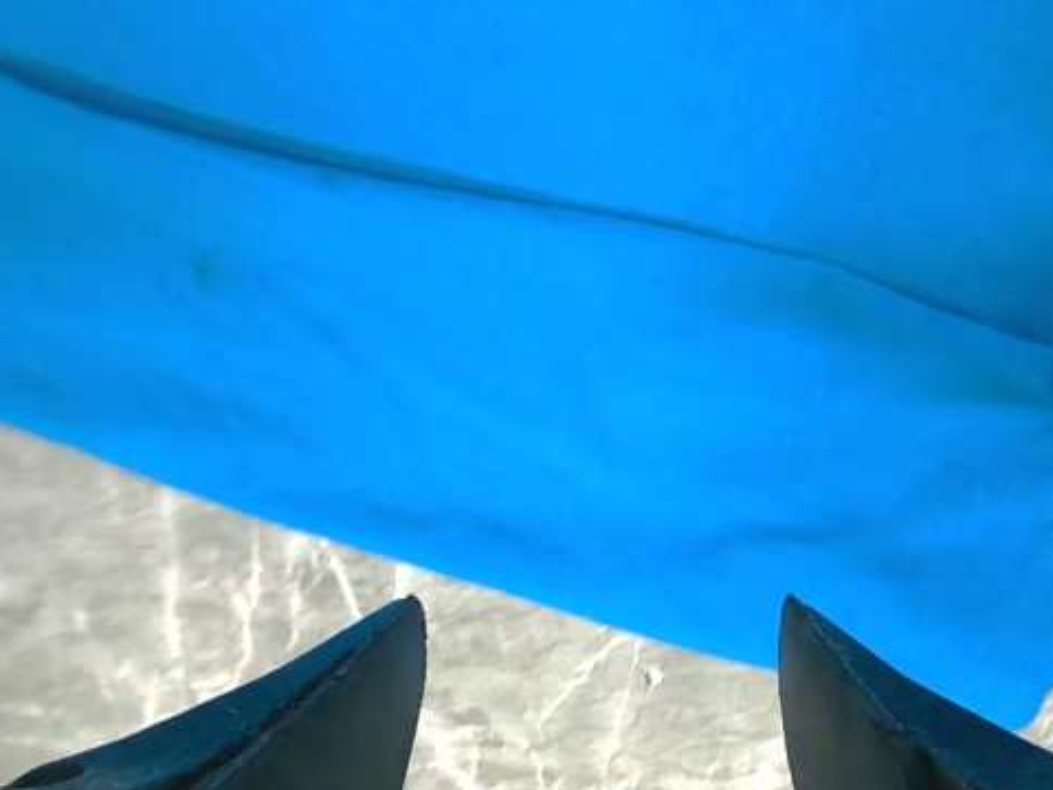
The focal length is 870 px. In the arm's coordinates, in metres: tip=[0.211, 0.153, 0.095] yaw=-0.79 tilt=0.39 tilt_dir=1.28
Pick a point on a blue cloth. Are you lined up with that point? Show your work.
Blue cloth: at (647, 311)
Where the gripper would land: (675, 421)
Gap right in the picture ≈ -0.007 m
Gap up in the picture ≈ 0.028 m
Picture right, in the arm's axes = (cos(yaw), sin(yaw)) = (cos(-0.79), sin(-0.79)) = (0.704, -0.710)
Picture up, in the arm's axes = (-sin(yaw), cos(yaw)) = (0.710, 0.704)
Move = gap right · picture right + gap up · picture up = -0.007 · (0.704, -0.710) + 0.028 · (0.710, 0.704) = (0.015, 0.025) m
Target = tip + move = (0.211, 0.153) + (0.015, 0.025) = (0.226, 0.178) m
Distance to move = √(0.015² + 0.025²) = 0.029 m
Lined up (within 0.02 m)? 0.029 ≥ 0.02, so no
